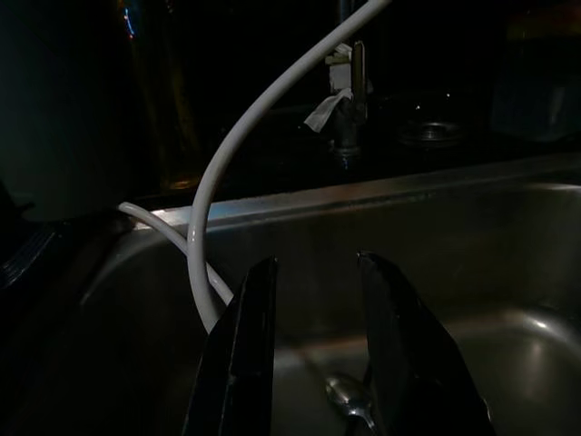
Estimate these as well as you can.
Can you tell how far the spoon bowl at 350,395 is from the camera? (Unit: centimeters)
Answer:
38.8 centimeters
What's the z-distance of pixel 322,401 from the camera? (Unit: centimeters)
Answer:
38.7 centimeters
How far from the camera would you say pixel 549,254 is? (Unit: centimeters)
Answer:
38.9 centimeters
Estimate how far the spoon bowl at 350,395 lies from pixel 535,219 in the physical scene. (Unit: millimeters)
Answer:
269 millimeters
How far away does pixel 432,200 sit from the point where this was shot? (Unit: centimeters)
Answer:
37.5 centimeters
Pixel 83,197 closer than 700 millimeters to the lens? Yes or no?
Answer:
Yes
